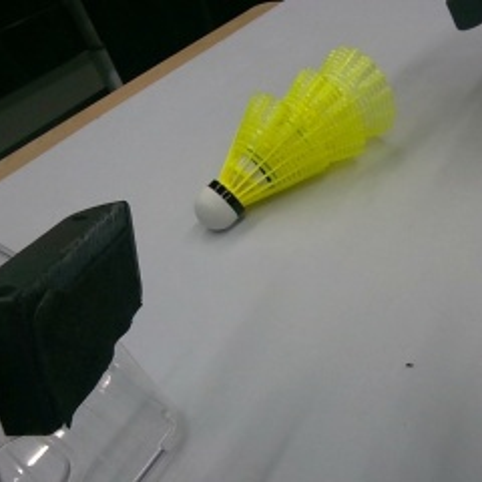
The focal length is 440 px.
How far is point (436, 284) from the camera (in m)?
0.205
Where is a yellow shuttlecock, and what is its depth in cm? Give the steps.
Position in the image: (304, 131)
Endpoints: (219, 174), (384, 79)
Size in the image = √((384 − 219)² + (174 − 79)²) = 190 px
Real size ≈ 12.0 cm
Depth = focal length × real size ÷ size in the image = 440 × 12.0 ÷ 190 = 27.8 cm
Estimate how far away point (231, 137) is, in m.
0.354
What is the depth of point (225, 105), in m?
0.401
